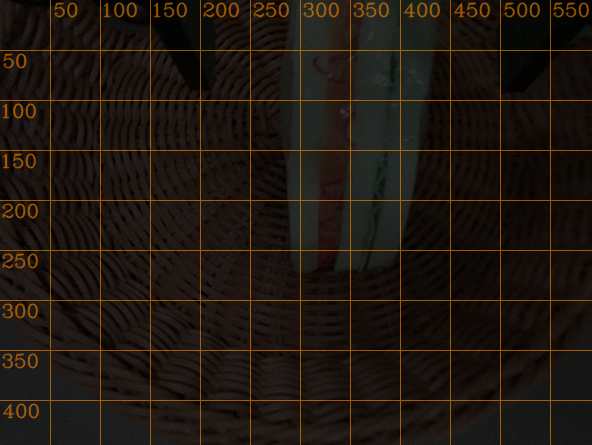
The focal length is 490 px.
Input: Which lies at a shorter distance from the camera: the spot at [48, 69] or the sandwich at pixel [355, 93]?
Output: Pretty sure it's the sandwich at pixel [355, 93].
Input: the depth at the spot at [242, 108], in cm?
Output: Roughly 25.2 centimeters from the viewpoint.
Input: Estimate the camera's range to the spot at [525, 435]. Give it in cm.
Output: It's about 21.9 centimeters away.
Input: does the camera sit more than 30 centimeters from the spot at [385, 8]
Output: No.
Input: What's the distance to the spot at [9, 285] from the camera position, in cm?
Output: About 18.5 centimeters.
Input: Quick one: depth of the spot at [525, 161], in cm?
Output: That's 24.4 centimeters.
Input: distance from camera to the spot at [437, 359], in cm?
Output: The camera is 19.7 centimeters from the spot at [437, 359].
